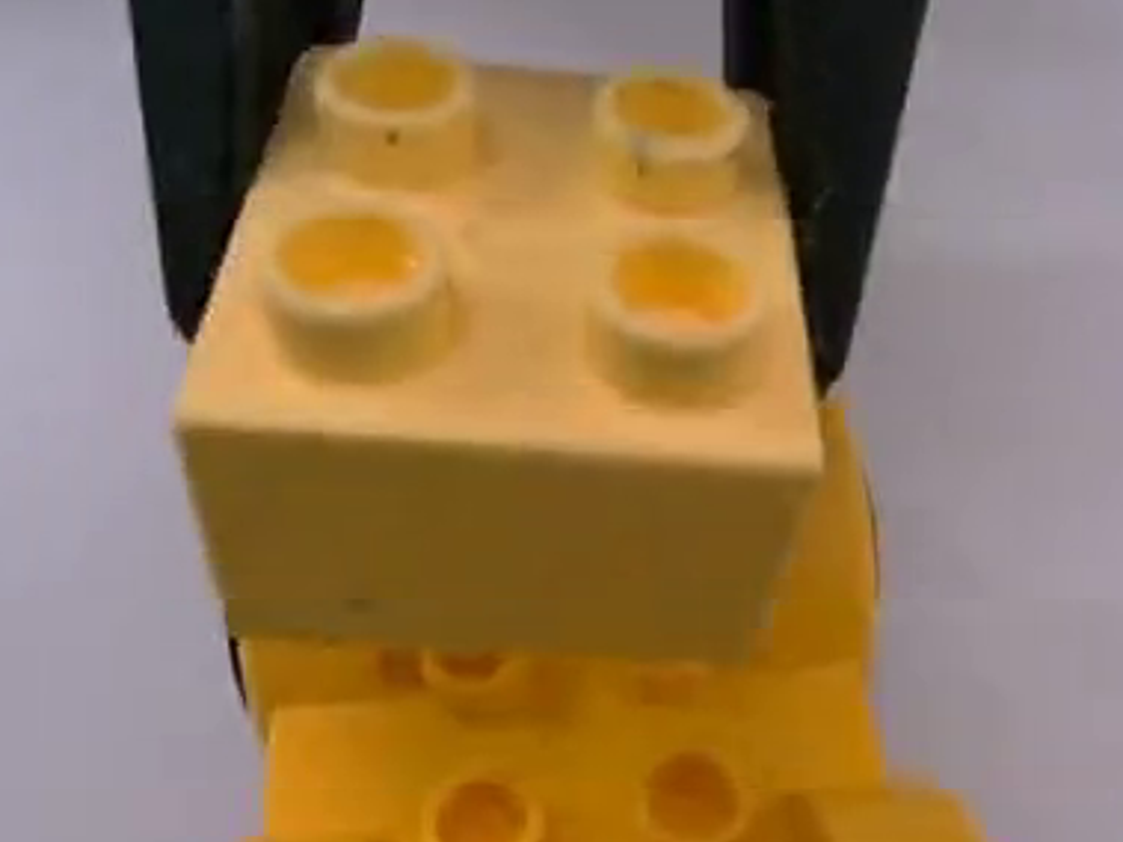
**Question:** Estimate how far from the lens the block is.
(A) 62 millimetres
(B) 39 millimetres
**Answer:** A

**Question:** Judging by the image, how wide do you think the block is?
(A) 32 millimetres
(B) 16 millimetres
(C) 64 millimetres
(D) 8 millimetres
**Answer:** A

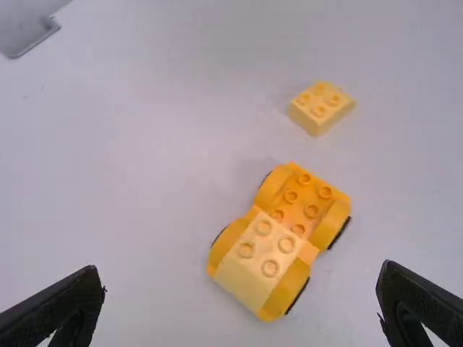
**Question:** Estimate how far from the lens the yellow block is.
(A) 220 millimetres
(B) 374 millimetres
**Answer:** A

**Question:** Judging by the image, how wide do you think the yellow block is?
(A) 44 millimetres
(B) 29 millimetres
(C) 19 millimetres
(D) 67 millimetres
**Answer:** A

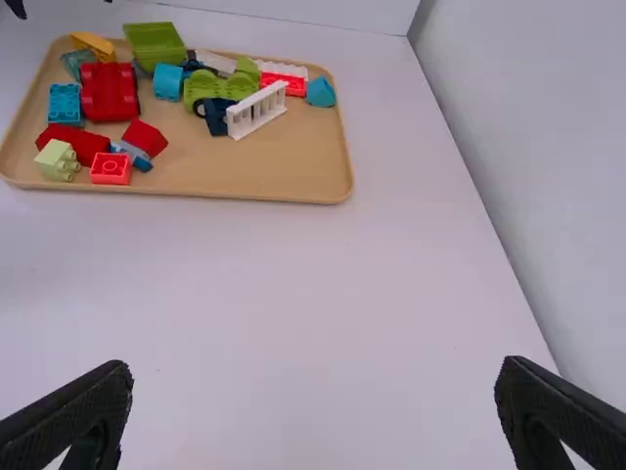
**Question:** Estimate how far from the lens the red brick near (111, 168) is.
(A) 70 millimetres
(B) 125 millimetres
(C) 395 millimetres
(D) 222 millimetres
**Answer:** C

**Question:** Judging by the image, how wide do you think the blue sloped block near (321, 93) is?
(A) 14 millimetres
(B) 39 millimetres
(C) 23 millimetres
**Answer:** B

